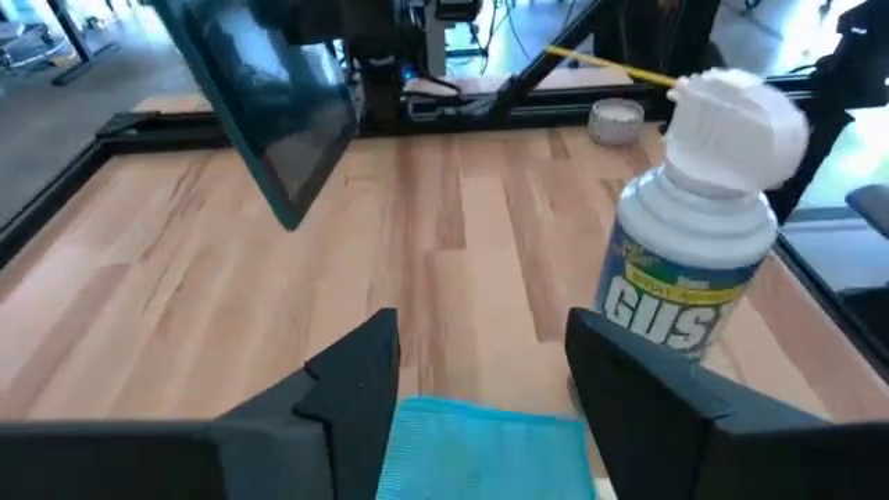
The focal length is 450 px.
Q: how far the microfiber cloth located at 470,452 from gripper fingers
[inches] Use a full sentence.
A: The Euclidean distance from the gripper fingertips to the microfiber cloth located at 470,452 is 7 in.
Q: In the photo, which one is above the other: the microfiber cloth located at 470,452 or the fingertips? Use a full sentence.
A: The fingertips appear above the microfiber cloth located at 470,452 in the photo.
